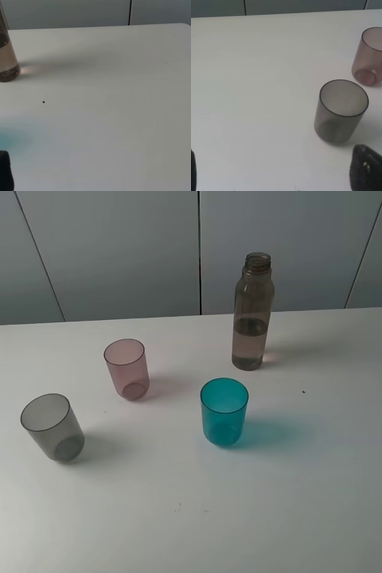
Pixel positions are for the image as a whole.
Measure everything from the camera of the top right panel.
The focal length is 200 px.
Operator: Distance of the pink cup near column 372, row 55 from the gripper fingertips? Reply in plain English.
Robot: About 38.3 centimeters straight-line.
